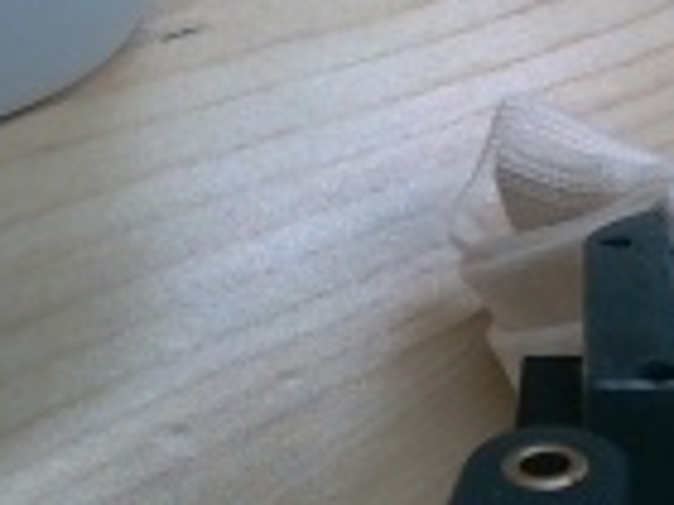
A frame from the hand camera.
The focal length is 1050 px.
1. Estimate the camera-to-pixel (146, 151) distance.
It's roughly 6.3 in from the lens.
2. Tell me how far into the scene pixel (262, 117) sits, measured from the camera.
Depth: 6.5 in.
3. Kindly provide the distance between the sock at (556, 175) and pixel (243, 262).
Just about 2.0 in.
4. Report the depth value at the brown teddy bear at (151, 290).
There isn't a brown teddy bear in this view.
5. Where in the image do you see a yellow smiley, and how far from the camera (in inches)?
I don't see any yellow smiley in this image.
